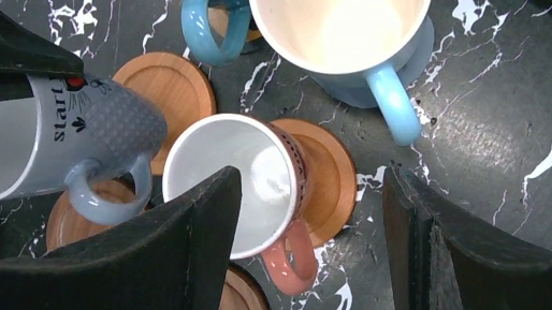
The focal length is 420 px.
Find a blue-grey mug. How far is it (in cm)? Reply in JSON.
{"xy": [71, 133], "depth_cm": 19.0}
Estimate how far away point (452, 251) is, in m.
0.072
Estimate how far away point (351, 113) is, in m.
0.287
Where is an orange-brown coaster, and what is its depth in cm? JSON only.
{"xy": [331, 180], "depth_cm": 28.0}
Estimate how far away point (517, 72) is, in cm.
26.9
